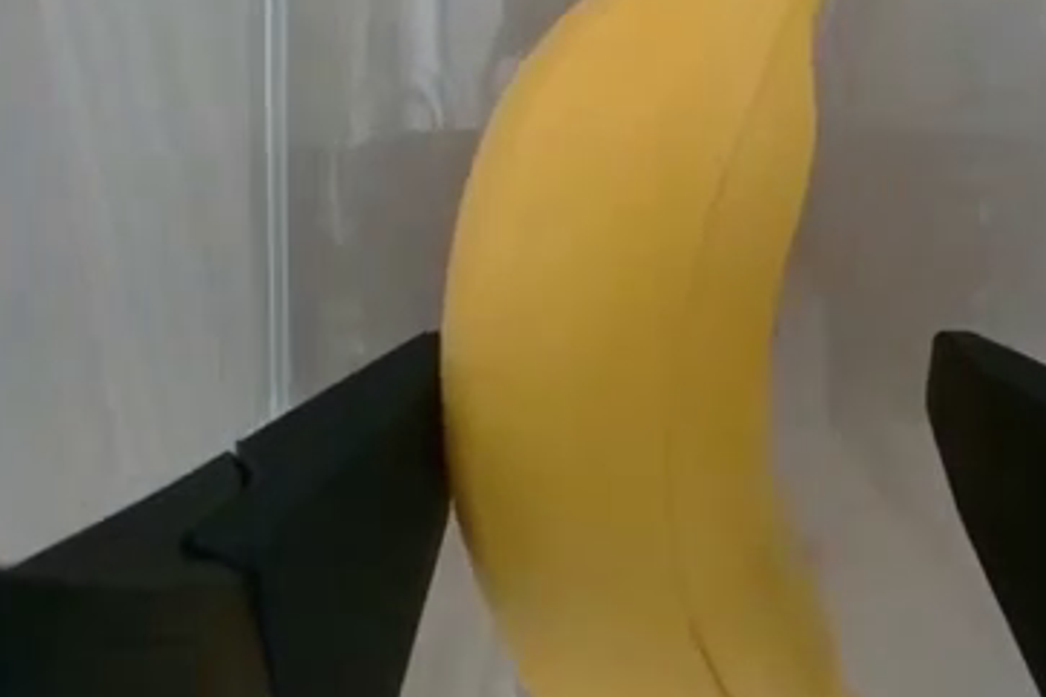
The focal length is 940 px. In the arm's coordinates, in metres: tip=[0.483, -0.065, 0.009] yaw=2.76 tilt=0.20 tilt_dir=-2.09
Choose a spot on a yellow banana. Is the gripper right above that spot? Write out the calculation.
Yellow banana: at (641, 269)
Where the gripper would land: (704, 381)
Error right in the image ≈ -0.009 m
Error up in the image ≈ 0.019 m
Image right, in the arm's axes = (cos(yaw), sin(yaw)) = (cos(2.76), sin(2.76)) = (-0.928, 0.372)
Image up, in the arm's axes = (-sin(yaw), cos(yaw)) = (-0.372, -0.928)
Move = error right × image right + error up × image up = -0.009 × (-0.928, 0.372) + 0.019 × (-0.372, -0.928) = (0.001, -0.021) m
Goal = tip + move = (0.483, -0.065) + (0.001, -0.021) = (0.484, -0.086) m
Distance to move = √(0.001² + (-0.021)²) = 0.021 m
Lined up (within 0.02 m)? 0.021 ≥ 0.02, so no
